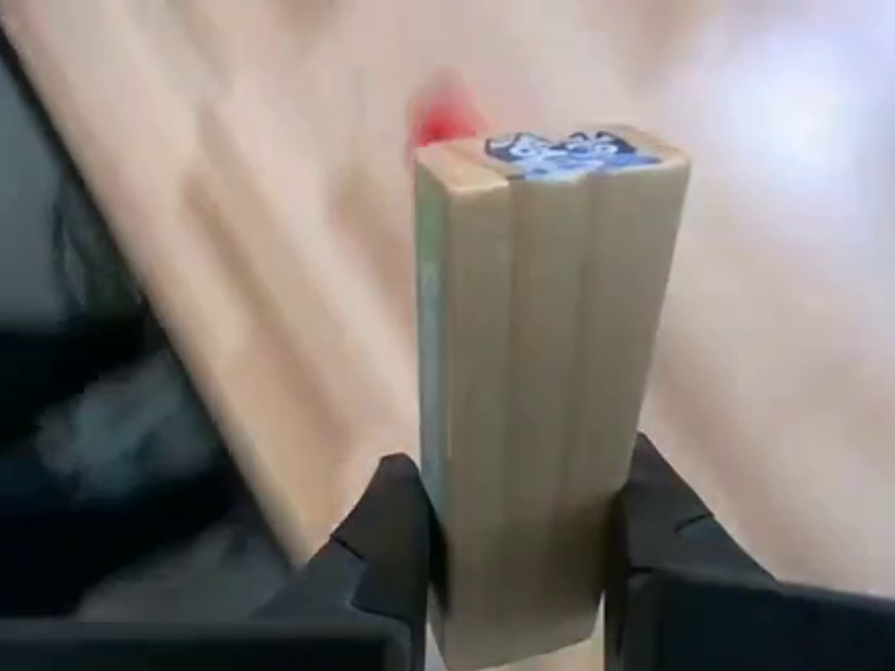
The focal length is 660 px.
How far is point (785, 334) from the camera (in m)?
0.295
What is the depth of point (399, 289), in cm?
38.1
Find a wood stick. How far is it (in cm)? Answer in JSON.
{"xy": [548, 213], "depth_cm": 6.4}
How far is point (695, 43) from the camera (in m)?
0.296
